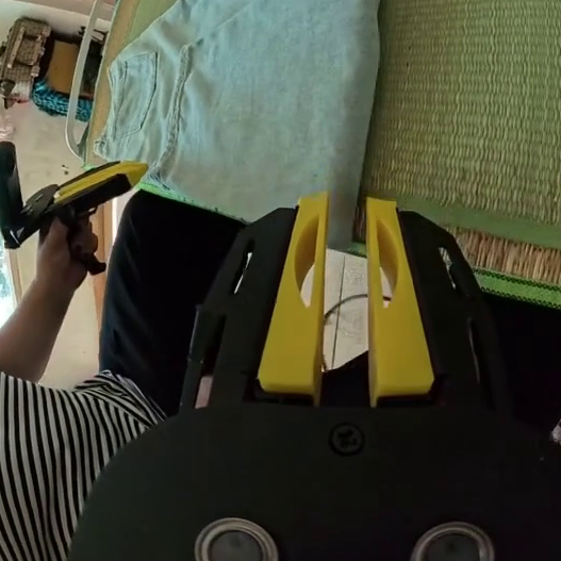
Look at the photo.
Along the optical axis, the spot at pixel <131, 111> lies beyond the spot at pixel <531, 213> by 38.3 centimeters.
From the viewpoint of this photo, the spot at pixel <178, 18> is 37.4 centimeters away.
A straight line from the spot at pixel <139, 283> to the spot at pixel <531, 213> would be 48.7 centimeters long.
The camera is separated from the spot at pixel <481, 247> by 15.9 centimeters.
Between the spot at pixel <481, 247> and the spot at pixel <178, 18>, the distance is 56.8 centimeters.
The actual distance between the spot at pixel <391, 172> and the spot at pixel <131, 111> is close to 56.8 centimeters.
